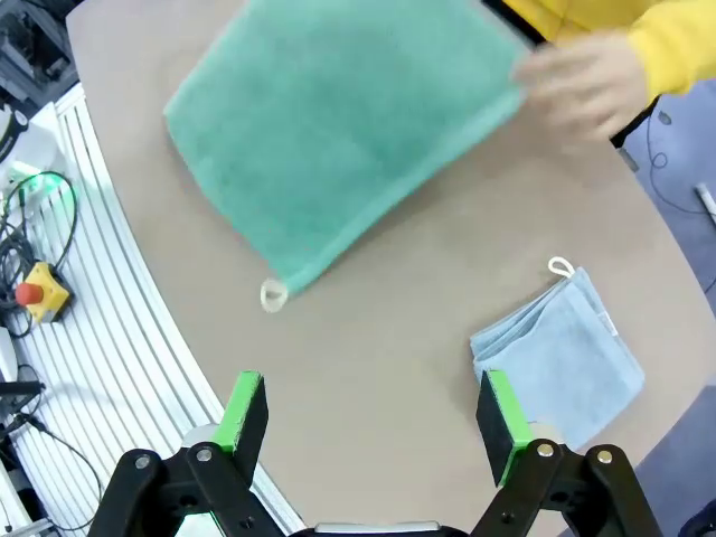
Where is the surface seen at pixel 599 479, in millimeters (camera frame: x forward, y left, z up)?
(78, -58, -50)

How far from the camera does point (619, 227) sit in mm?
446

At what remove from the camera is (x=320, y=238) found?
17.19 inches

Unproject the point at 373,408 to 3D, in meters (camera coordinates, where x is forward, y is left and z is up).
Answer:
(0.418, -0.014, -0.142)

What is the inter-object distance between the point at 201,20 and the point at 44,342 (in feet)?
2.03

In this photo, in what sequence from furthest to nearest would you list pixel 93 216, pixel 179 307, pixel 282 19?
pixel 93 216 → pixel 179 307 → pixel 282 19

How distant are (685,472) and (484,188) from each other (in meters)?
1.66

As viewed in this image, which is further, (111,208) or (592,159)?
(111,208)

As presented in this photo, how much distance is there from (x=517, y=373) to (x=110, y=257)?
63.1 centimetres

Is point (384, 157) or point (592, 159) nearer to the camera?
point (384, 157)

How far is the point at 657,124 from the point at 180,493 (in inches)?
82.31

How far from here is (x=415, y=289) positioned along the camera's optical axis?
439 millimetres

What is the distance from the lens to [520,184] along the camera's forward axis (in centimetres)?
45.7

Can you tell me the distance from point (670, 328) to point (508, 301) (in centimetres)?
24.7

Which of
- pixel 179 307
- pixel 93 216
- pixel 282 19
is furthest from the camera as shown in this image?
pixel 93 216

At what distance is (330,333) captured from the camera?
0.43 metres

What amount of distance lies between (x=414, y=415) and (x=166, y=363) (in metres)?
0.38

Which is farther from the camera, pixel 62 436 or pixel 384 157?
pixel 62 436

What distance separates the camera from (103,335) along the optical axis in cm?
57.4

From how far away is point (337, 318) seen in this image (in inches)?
17.15

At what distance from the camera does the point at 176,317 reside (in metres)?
0.44

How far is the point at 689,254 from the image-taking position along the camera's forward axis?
1318 mm

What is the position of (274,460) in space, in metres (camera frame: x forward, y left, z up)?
(0.410, 0.093, -0.203)
